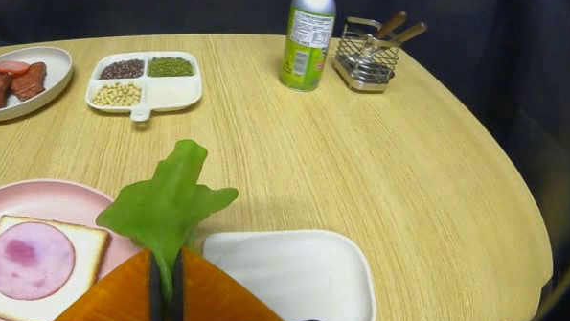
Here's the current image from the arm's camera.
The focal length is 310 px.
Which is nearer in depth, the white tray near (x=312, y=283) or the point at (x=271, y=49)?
white tray near (x=312, y=283)
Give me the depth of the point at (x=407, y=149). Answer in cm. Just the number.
40.0
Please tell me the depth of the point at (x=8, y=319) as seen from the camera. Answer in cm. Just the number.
12.7
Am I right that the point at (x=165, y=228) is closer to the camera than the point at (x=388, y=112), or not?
yes
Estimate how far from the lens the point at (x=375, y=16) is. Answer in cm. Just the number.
68.7
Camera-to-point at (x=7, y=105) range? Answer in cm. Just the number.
29.9
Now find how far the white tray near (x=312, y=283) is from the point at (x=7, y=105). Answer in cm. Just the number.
45.0
